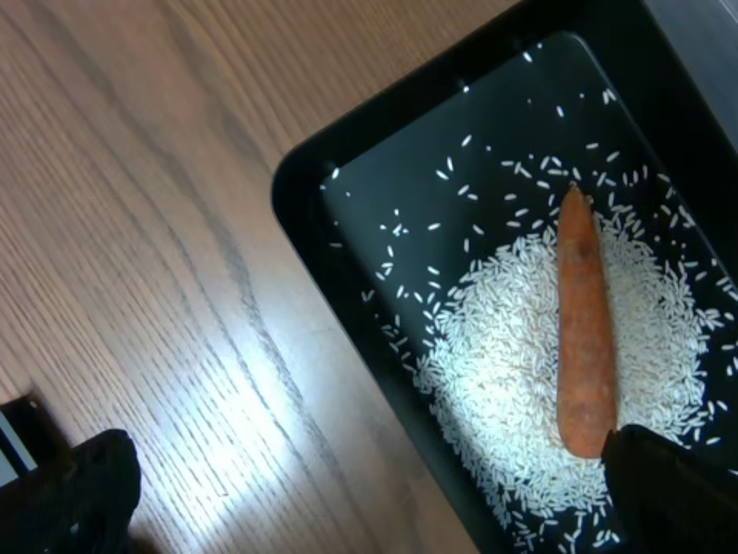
The gripper should point straight at the black tray @ column 612, row 25. How far must it move in each in-plane direction, in cm?
Right: 11.5 cm; up: 7.6 cm.
Sideways move to line up with the carrot @ column 588, row 367, please. Answer in cm.
Right: 10.3 cm.
Tool tip moves 20 cm along its heading. Still short of the carrot @ column 588, row 367 afterwards?
Nope.
After going 9 cm forward, am I still short of the black tray @ column 612, row 25?
Yep.
